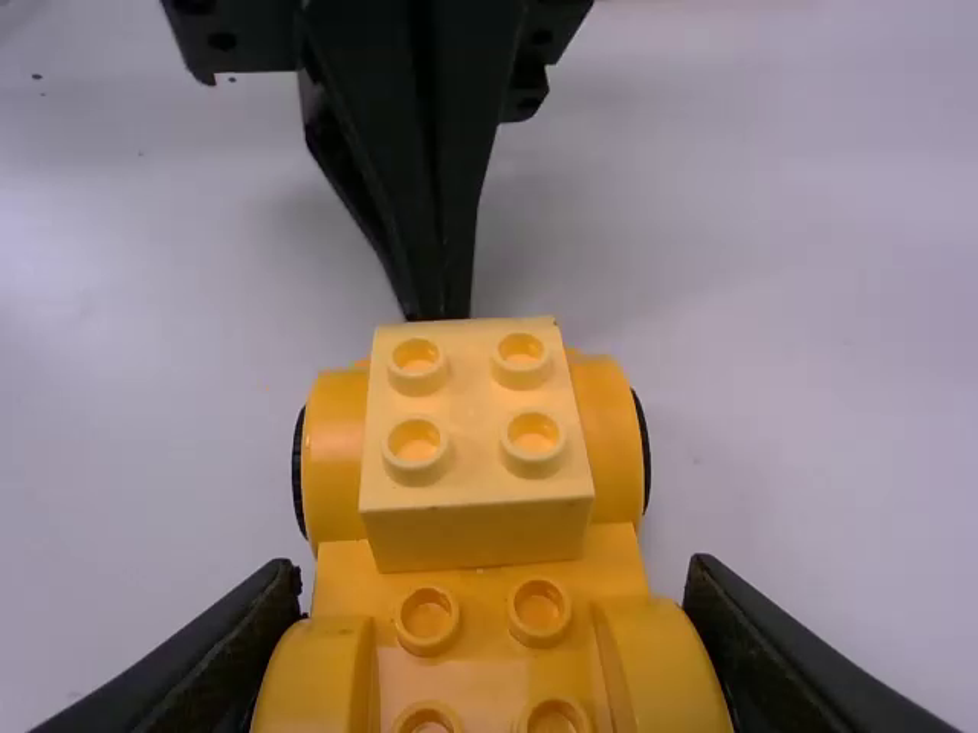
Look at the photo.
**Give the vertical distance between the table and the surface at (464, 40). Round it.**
0.07 meters

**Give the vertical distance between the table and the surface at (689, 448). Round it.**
0.00 meters

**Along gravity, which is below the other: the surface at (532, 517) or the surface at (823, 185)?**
The surface at (823, 185)

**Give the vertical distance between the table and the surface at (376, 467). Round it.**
0.04 meters

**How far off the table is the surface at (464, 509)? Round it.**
0.04 meters

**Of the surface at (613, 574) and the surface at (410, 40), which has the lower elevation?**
The surface at (613, 574)

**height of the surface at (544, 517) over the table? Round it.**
0.03 meters

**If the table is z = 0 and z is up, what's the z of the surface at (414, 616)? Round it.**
0.02 meters

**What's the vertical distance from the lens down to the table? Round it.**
0.11 meters

